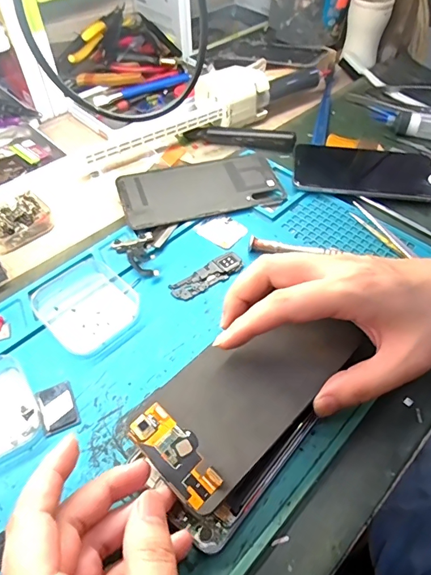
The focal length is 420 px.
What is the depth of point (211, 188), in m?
0.398
